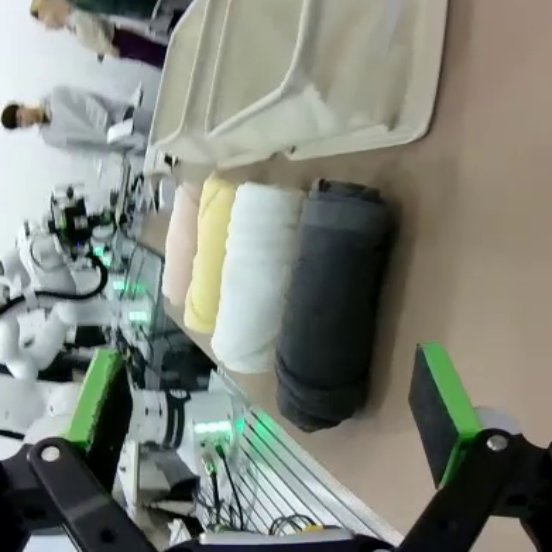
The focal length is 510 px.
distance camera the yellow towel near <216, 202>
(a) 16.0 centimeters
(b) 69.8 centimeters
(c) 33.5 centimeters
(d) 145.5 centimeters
b
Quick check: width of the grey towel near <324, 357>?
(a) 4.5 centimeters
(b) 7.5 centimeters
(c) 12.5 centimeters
b
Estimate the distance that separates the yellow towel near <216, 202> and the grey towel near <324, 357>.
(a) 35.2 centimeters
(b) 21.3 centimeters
a
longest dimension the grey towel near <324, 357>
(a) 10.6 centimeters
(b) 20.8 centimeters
b
